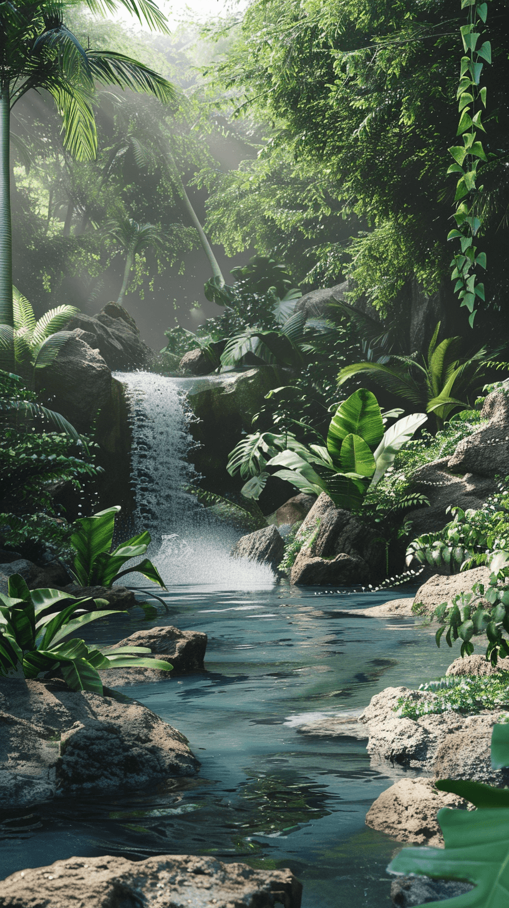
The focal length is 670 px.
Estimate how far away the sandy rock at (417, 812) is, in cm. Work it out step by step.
Endpoints: (373, 802), (444, 845)
True size ≈ 26.5 cm
Size in the image = √((444 - 373)² + (845 - 802)²) = 83 px
Distance = focal length · true size / size in the image = 670 · 26.5 / 83 = 213.9 cm
